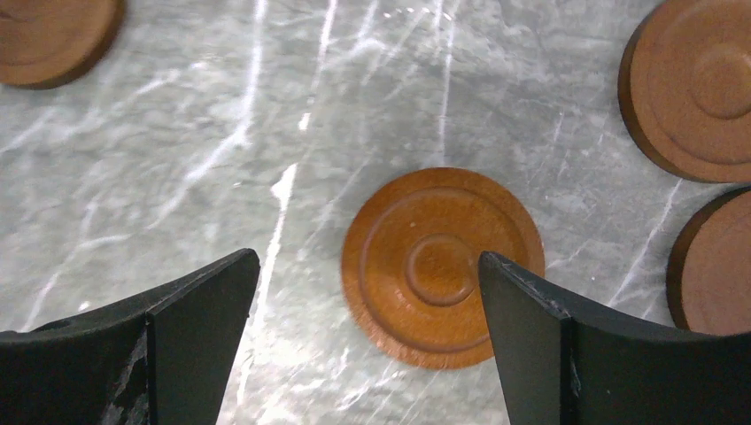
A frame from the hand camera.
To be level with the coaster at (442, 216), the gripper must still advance 2.0 inches.
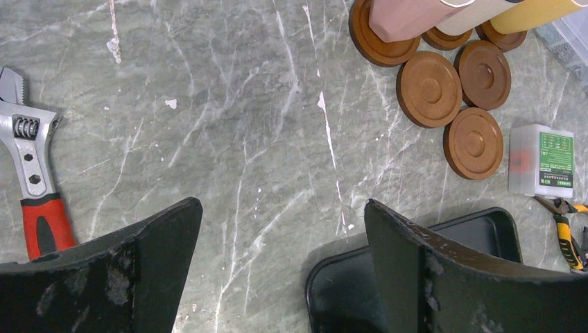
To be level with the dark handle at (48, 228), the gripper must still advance 1.8 inches.
